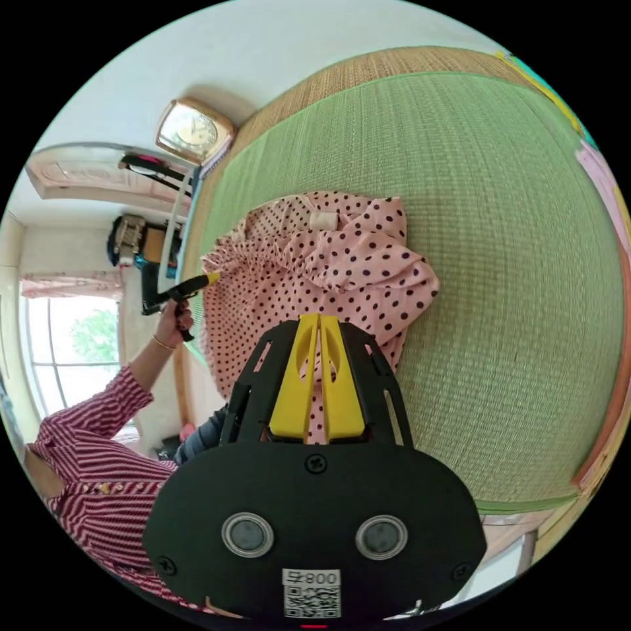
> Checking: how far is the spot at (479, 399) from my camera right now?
Somewhere near 14.2 cm.
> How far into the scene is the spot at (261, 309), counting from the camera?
That's 33.4 cm.
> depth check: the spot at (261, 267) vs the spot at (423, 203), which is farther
The spot at (261, 267), by depth.
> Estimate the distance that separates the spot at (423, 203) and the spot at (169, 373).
Close to 399.0 cm.
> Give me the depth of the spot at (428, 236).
About 18.9 cm from the camera.
